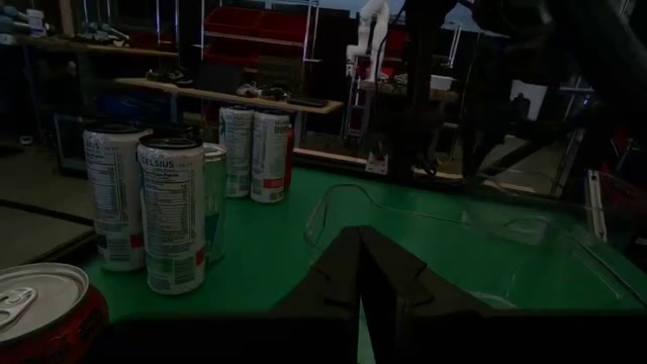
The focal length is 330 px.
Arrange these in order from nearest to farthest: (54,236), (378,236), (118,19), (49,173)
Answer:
(378,236)
(54,236)
(49,173)
(118,19)

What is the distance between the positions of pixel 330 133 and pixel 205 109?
1.373m

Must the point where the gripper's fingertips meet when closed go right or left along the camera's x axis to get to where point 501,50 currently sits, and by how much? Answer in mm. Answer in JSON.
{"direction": "right", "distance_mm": 230}

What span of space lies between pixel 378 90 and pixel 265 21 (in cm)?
163.6

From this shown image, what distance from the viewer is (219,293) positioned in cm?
34.5

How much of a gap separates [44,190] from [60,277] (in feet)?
9.102

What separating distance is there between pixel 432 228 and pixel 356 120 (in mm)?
3013

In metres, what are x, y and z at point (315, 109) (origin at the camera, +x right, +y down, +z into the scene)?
(-0.070, -0.534, 2.332)

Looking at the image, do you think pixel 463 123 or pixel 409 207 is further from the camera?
pixel 409 207

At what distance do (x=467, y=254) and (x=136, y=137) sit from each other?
457mm

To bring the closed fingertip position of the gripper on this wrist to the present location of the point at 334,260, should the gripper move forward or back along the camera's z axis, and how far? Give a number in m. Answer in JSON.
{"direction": "back", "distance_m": 0.031}

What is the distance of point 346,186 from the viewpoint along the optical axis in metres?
0.697

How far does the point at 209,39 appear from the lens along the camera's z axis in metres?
3.467

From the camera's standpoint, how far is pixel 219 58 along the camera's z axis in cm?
345.9

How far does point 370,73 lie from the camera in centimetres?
261.7

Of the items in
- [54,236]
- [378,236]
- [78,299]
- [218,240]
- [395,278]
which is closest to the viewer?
[395,278]

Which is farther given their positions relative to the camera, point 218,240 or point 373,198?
point 373,198

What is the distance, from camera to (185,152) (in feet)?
0.948

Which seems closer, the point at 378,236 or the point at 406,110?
the point at 378,236

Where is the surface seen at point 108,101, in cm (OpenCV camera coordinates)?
(-189.2, -72.5, 282.4)

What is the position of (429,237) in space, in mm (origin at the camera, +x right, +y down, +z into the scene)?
(166, 84, 526)

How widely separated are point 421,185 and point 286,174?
342 millimetres

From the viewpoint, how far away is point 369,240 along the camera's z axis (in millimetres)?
92

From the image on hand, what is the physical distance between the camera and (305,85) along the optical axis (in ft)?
10.863

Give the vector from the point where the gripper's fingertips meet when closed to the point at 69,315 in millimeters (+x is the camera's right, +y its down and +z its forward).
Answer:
(-131, 43, 43)

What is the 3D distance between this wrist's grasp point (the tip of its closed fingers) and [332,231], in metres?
0.399

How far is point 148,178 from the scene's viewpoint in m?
0.287
